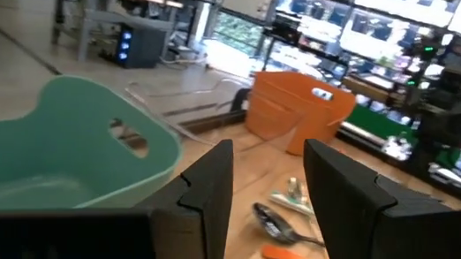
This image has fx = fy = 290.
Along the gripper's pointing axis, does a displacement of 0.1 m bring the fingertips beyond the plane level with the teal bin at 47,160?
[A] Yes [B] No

[B] No

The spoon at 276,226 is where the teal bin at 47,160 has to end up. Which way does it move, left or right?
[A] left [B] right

[B] right

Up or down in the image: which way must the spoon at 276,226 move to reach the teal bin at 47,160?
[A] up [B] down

[A] up

